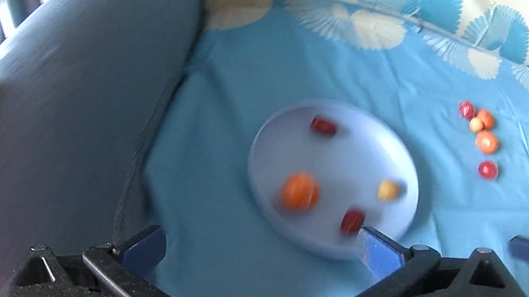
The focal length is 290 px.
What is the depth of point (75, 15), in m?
0.228
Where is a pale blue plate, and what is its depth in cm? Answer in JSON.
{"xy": [390, 147], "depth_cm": 35.3}
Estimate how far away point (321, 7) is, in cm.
56.4
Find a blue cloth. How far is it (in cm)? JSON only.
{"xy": [232, 131], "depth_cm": 36.0}
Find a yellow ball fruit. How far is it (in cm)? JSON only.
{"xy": [388, 190], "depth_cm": 31.4}
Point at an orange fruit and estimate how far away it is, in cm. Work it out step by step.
Position in the image: (298, 192)
Edge pixels: (293, 211), (306, 173)
Apparent size = sqrt((306 - 293)^2 + (211 - 173)^2) = 40 px
Actual size ≈ 4.1 cm
Distance from the camera = focal length * actual size / apparent size = 290 * 4.1 / 40 = 29.7 cm
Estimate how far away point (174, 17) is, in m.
0.374
